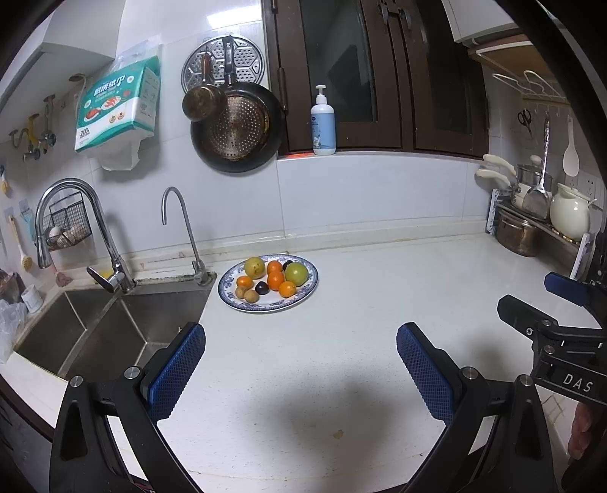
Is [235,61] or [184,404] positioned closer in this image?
[184,404]

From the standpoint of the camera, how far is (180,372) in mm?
77

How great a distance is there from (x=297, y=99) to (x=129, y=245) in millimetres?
660

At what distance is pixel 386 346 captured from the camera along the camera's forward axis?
1.070 feet

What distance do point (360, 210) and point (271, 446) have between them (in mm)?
568

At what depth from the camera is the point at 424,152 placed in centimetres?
59.7

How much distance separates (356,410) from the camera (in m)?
0.240

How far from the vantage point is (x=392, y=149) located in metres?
0.593

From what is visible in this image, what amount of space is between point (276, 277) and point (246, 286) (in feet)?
0.226

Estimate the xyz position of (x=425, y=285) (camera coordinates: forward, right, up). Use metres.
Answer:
(0.448, 0.266, -0.060)

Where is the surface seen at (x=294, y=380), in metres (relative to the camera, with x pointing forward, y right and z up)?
(0.290, -0.009, -0.171)

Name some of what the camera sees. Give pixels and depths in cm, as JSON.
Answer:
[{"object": "plate", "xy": [304, 294], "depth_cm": 44.5}, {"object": "thin tap", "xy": [191, 237], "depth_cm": 50.6}, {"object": "pump bottle", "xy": [323, 125], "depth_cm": 50.2}, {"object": "sink", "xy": [114, 334], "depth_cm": 47.5}, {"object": "dark pan", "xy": [235, 129], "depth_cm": 44.8}]

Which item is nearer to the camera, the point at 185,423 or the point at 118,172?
the point at 185,423

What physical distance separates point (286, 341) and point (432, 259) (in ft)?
1.398

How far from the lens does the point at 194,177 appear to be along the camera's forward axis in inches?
20.85

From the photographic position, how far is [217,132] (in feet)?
1.468

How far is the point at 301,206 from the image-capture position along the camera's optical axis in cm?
59.1

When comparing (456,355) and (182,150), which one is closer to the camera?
(456,355)
